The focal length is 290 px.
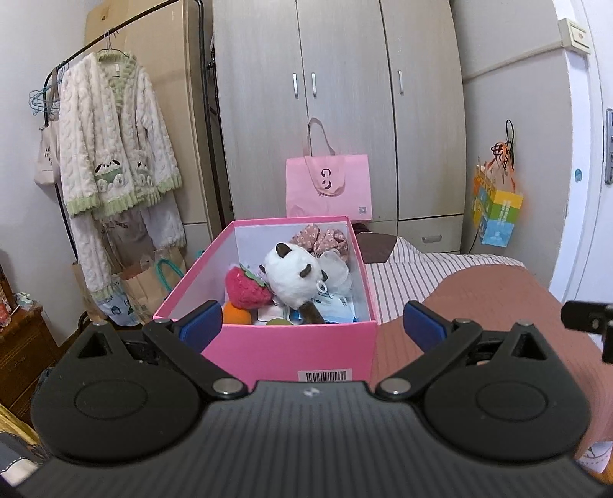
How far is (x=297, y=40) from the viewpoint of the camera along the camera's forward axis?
0.94 meters

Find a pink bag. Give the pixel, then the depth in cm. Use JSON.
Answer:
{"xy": [330, 188], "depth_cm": 104.6}

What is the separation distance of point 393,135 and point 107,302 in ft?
4.86

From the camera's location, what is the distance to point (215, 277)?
398 millimetres

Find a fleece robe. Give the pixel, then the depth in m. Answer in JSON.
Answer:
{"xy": [115, 142], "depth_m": 0.830}

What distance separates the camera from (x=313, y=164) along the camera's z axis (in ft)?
3.49

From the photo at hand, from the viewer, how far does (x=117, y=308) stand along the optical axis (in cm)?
110.0

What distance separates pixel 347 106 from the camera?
1.05 m

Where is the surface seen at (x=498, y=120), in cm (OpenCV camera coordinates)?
(71.3, -43.8, 84.1)

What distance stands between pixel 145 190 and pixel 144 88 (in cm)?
45.1

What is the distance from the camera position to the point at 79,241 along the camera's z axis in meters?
0.78

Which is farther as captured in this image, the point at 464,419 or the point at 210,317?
the point at 210,317

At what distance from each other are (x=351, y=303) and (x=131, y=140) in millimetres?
1046

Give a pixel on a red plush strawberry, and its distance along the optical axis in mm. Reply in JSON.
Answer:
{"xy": [245, 289], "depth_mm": 358}

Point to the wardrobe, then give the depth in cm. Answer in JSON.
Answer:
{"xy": [337, 96], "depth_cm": 103.3}

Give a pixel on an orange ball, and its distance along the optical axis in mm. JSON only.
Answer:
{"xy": [236, 316], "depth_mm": 356}

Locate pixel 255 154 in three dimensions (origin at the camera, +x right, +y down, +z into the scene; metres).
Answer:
(-0.217, -0.331, 1.109)

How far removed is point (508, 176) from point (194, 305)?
3.214 ft

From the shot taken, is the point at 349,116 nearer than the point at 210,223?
Yes

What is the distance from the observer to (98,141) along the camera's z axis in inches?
30.20

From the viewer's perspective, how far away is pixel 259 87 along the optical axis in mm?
1015

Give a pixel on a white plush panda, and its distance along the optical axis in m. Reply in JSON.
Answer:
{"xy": [293, 274], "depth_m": 0.343}

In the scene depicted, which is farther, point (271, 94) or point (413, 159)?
point (413, 159)
